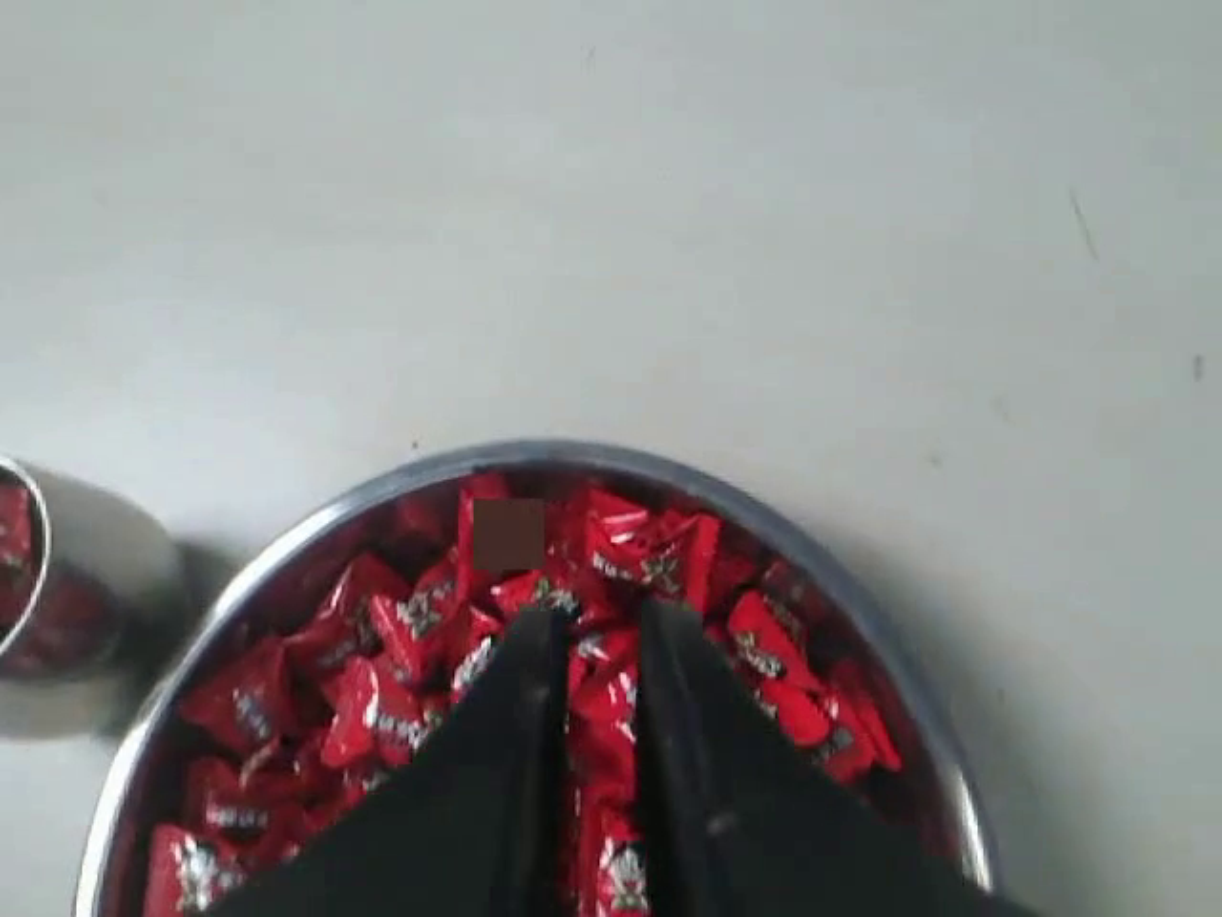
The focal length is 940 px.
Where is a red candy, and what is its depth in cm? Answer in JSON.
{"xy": [243, 705], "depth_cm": 27.2}
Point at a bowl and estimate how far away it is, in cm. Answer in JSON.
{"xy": [277, 591], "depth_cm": 27.9}
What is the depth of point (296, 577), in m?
0.28
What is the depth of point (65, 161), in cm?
40.5
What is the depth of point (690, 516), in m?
0.27
